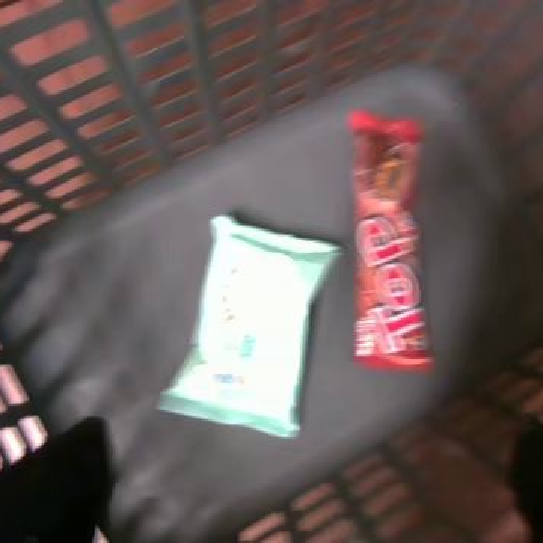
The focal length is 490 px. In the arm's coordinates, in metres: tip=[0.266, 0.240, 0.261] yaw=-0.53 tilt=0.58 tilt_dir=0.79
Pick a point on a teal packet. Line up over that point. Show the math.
Teal packet: pixel (236, 385)
Spot straight below the gripper: (249, 358)
Gap right in the image ≈ -0.009 m
Gap up in the image ≈ -0.018 m
Image right, in the arm's axes = (cos(yaw), sin(yaw)) = (cos(-0.53), sin(-0.53)) = (0.863, -0.506)
Image up, in the arm's axes = (-sin(yaw), cos(yaw)) = (0.506, 0.863)
Move = gap right · image right + gap up · image up = -0.009 · (0.863, -0.506) + (-0.018) · (0.506, 0.863) = (-0.017, -0.011) m
Target = tip + move = (0.266, 0.240) + (-0.017, -0.011) = (0.249, 0.229) m
Length of the move = √((-0.017)² + (-0.011)²) = 0.02025 m
Lined up before moving (within 0.02 m)? 0.02025 ≥ 0.02, so no
